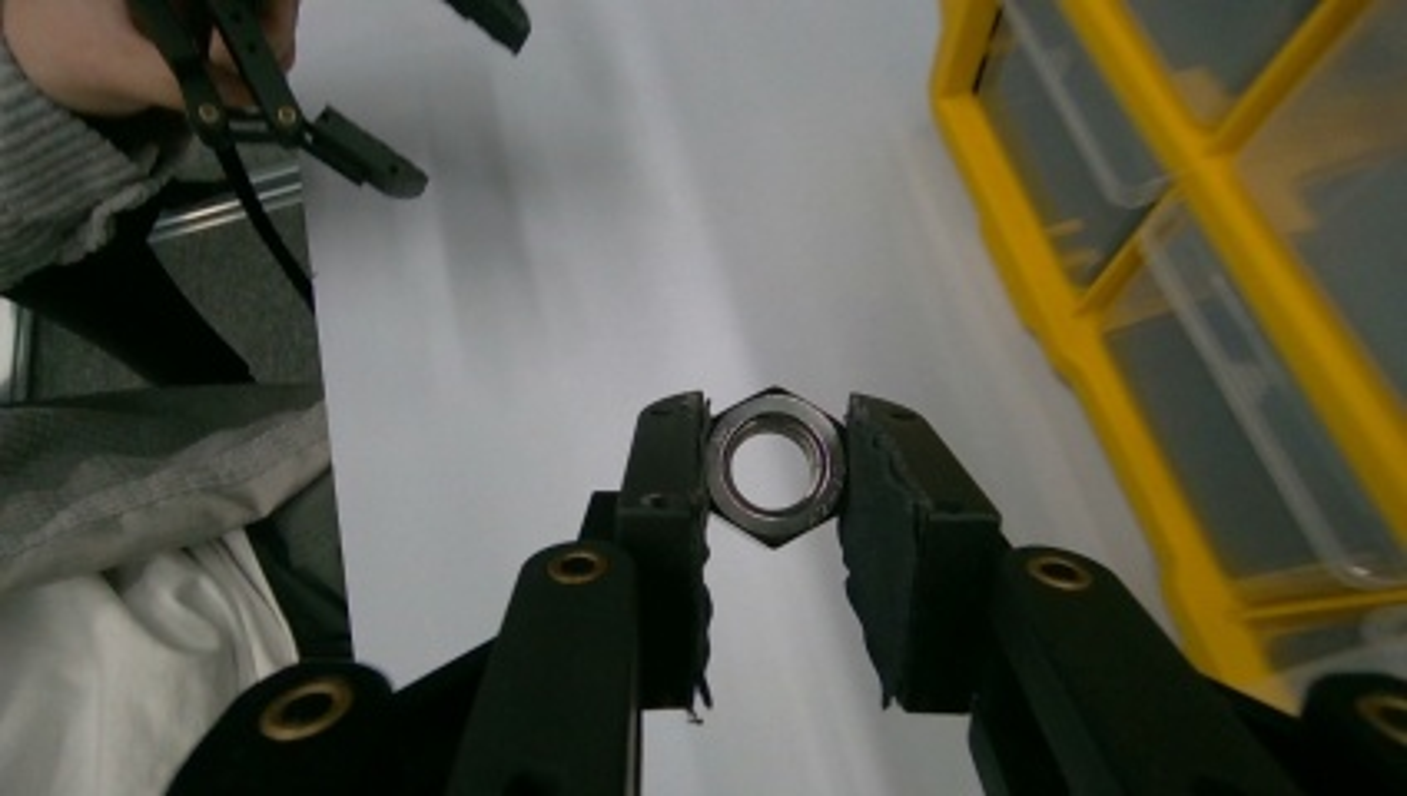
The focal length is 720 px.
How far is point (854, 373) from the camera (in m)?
0.316
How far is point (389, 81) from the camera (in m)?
0.403
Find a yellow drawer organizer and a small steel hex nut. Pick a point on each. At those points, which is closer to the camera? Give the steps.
Yellow drawer organizer: pixel (1176, 131), depth ≈ 20.7 cm
Small steel hex nut: pixel (774, 412), depth ≈ 9.8 cm
Depths: 9.8 < 20.7
Closer to the camera: small steel hex nut
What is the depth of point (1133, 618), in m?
0.062
